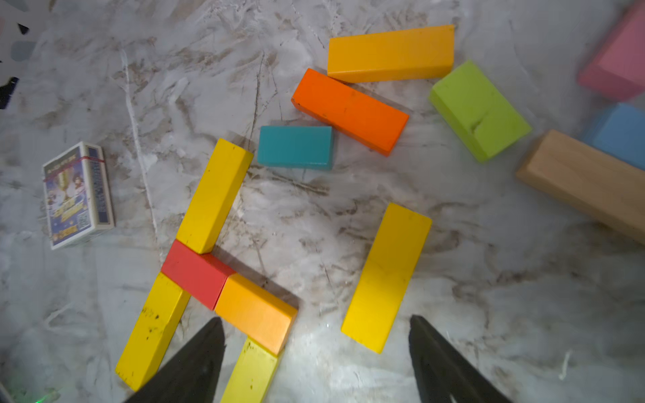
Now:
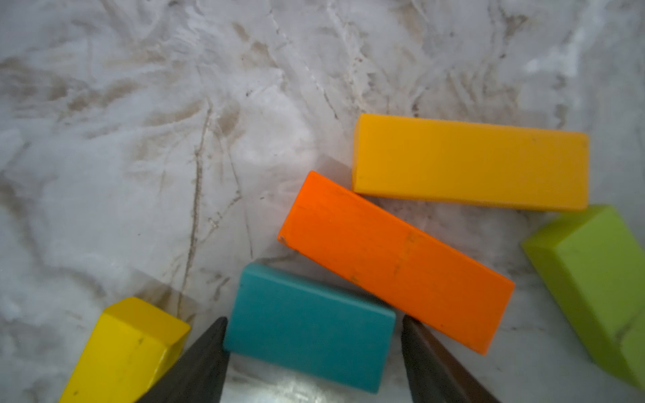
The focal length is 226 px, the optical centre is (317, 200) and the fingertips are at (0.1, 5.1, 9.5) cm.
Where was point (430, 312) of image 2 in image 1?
[362, 131]
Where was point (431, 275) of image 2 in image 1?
[364, 110]
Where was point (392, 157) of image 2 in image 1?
[346, 56]
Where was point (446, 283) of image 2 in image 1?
[372, 113]
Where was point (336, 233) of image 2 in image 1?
[317, 95]
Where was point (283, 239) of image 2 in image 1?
[294, 100]
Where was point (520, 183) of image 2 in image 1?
[414, 56]
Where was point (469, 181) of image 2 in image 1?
[386, 60]
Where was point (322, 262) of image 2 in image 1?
[310, 108]
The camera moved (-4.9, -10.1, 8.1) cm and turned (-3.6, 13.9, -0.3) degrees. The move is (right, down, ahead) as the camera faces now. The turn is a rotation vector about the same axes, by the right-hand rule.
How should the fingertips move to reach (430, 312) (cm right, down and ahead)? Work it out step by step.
In image 1: (362, 131)
Lens distortion: small
Without the rotation = (362, 131) rotated by (3.6, -13.9, 0.3) degrees = (307, 117)
Parallax in y = 117 - 312 = -195 px
Pixels from centre = 117 - 200 = -83 px
Depth = (focal length * move down - pixels from centre * move ahead) / parallax = (226 * (-10.1) - (-83) * 8.1) / (-195) = (-2282.6 - (-672.3)) / (-195) = -1610.3 / (-195) = 8.3 cm
Right of the camera ≈ 4.1 cm
Down from the camera ≈ 3.8 cm
From the fingertips = (right, down, depth) - fingertips = (4.1, 3.8, 8.3) - (0.1, 5.1, 9.5) = (4.0, -1.3, -1.2) cm
Would the fingertips close on that exact spot? maybe
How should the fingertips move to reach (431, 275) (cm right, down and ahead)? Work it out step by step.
In image 1: (364, 110)
Lens distortion: small, but non-square pixels can throw off triangulation
Depth ≈ 8.6 cm
Right of the camera ≈ 4.3 cm
Down from the camera ≈ 2.7 cm
From the fingertips = (right, down, depth) - fingertips = (4.3, 2.7, 8.6) - (0.1, 5.1, 9.5) = (4.2, -2.4, -0.9) cm
Would the fingertips close on that exact spot? no
